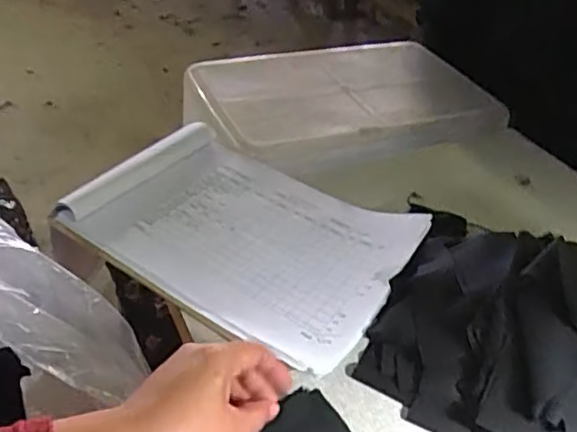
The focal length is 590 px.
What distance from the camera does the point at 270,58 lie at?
3.112 feet

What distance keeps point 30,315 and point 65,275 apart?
0.043 m

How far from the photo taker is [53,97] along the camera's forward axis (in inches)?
106.87

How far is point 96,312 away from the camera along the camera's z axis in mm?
512

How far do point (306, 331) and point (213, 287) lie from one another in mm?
101

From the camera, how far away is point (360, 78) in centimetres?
89.8

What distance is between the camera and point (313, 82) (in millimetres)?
874

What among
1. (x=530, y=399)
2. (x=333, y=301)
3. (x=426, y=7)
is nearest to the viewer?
(x=530, y=399)

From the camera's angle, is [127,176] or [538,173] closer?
[127,176]

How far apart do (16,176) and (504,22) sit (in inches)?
70.62

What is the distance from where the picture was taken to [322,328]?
52.3cm

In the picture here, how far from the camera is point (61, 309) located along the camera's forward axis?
505mm

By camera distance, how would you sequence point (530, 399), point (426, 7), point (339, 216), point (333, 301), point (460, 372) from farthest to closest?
1. point (426, 7)
2. point (339, 216)
3. point (333, 301)
4. point (460, 372)
5. point (530, 399)

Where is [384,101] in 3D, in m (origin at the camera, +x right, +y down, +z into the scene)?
(0.139, -0.166, 0.862)

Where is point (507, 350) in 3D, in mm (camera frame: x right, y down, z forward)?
(157, 96, 425)

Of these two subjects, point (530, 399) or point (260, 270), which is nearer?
point (530, 399)

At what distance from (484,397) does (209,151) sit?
0.435 metres

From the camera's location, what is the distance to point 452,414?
1.484ft

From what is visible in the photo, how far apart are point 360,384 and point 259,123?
409 millimetres

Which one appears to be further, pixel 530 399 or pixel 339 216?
pixel 339 216

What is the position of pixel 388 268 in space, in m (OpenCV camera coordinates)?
(0.095, 0.049, 0.564)

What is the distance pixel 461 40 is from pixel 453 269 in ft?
2.408

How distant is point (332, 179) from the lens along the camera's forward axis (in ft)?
2.352
